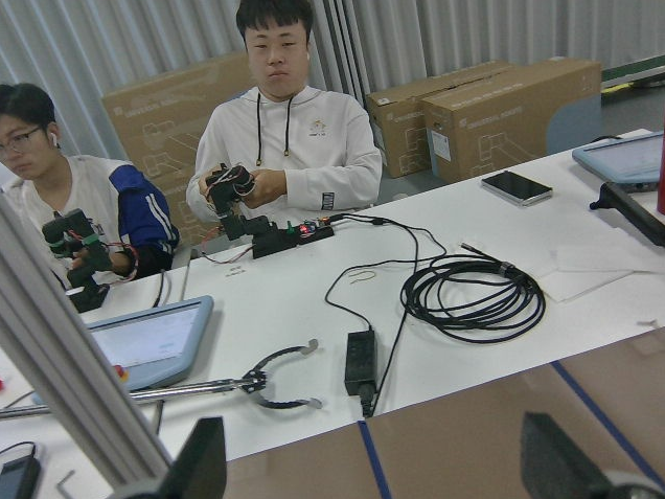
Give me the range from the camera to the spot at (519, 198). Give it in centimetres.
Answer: 104.3
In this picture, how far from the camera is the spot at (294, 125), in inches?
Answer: 55.0
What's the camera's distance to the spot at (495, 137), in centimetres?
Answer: 264.4
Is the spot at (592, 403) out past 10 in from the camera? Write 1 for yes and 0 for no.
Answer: 1
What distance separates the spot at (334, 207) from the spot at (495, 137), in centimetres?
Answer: 162.9
